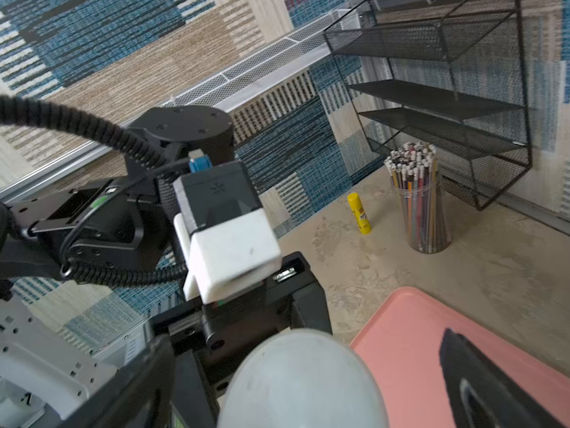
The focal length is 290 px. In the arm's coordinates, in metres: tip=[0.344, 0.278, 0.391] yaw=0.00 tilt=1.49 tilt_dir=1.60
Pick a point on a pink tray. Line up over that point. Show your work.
Pink tray: pixel (396, 344)
Where the gripper would land: (319, 368)
Gap right in the image: about 0.000 m
Gap up in the image: about 0.216 m
Image right, in the arm's axes = (cos(yaw), sin(yaw)) = (cos(0.00), sin(0.00)) = (1.000, 0.000)
Image up, in the arm's axes = (-sin(yaw), cos(yaw)) = (0.000, 1.000)
Move = gap right * image right + gap up * image up = 0.000 * (1.000, 0.000) + 0.216 * (0.000, 1.000) = (0.000, 0.216) m
Goal = tip + move = (0.344, 0.278) + (0.000, 0.216) = (0.344, 0.494) m
Distance to move = sqrt(0.000^2 + 0.216^2) = 0.216 m
Lined up to begin with (within 0.02 m)? 0.216 >= 0.02, so no
